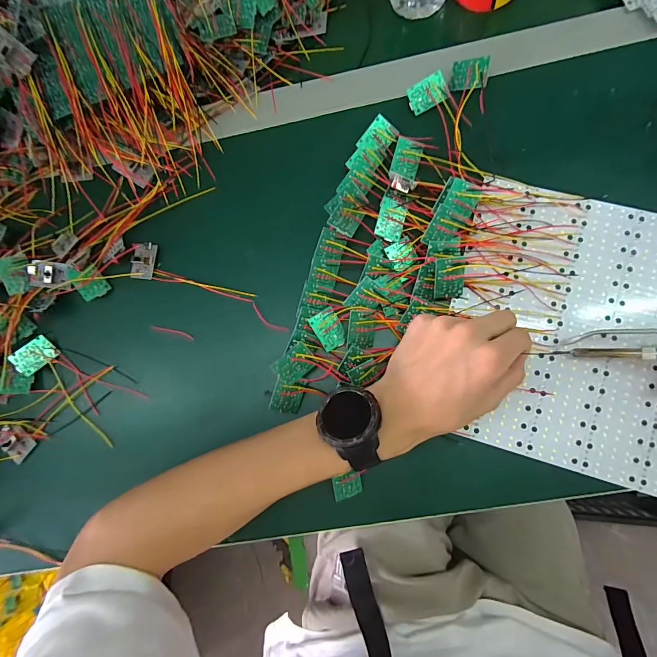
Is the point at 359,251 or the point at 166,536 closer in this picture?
the point at 166,536

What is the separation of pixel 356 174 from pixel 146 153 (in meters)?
0.212

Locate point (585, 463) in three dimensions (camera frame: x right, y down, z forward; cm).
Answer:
(21.8, 11.4, 30.6)

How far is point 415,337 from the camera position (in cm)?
28.6

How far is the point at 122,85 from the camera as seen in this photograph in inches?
13.69

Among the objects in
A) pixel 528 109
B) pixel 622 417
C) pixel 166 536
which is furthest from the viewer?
pixel 528 109

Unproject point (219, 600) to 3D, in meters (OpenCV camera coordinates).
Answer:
(-0.303, 0.755, 1.002)

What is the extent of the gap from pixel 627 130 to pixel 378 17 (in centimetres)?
28.1

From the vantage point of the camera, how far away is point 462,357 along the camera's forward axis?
0.254 m

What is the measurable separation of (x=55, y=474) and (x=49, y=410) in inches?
2.51

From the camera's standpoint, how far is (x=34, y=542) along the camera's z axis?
34.6 centimetres

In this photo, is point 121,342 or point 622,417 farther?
point 121,342

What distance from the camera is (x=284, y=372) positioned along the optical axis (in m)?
0.319

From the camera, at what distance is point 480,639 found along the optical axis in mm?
370

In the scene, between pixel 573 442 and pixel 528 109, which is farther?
pixel 528 109

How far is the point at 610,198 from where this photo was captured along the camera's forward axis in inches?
13.35

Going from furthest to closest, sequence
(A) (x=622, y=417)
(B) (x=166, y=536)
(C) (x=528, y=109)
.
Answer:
(C) (x=528, y=109)
(A) (x=622, y=417)
(B) (x=166, y=536)

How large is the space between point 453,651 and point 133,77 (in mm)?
644

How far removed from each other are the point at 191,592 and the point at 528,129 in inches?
50.17

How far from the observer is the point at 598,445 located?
0.306 meters

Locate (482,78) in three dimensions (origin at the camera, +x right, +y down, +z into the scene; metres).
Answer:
(0.145, -0.236, 0.340)

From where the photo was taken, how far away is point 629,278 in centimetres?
32.0

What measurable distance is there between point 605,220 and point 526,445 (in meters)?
0.214
